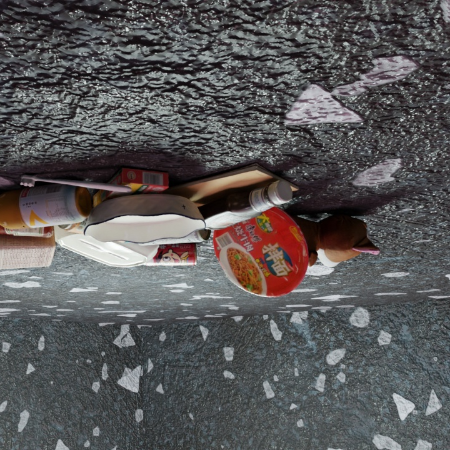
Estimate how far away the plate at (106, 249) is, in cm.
121.9
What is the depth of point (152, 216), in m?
0.954
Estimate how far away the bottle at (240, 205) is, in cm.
96.8
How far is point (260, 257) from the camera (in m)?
1.046
